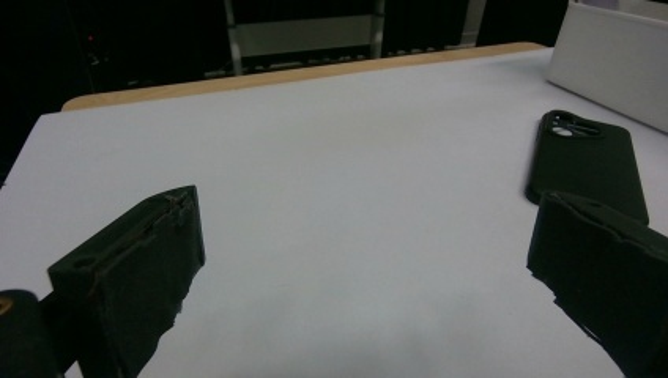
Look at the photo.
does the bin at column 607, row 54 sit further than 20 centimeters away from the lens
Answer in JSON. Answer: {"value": true}
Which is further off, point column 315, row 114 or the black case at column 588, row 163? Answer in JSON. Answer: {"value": "point column 315, row 114"}
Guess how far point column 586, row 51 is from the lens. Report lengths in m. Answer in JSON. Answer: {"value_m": 0.391}
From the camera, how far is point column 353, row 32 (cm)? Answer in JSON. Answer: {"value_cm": 182.0}
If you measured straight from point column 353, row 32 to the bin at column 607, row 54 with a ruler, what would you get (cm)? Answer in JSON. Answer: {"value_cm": 161.5}
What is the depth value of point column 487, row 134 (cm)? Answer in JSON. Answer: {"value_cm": 33.7}
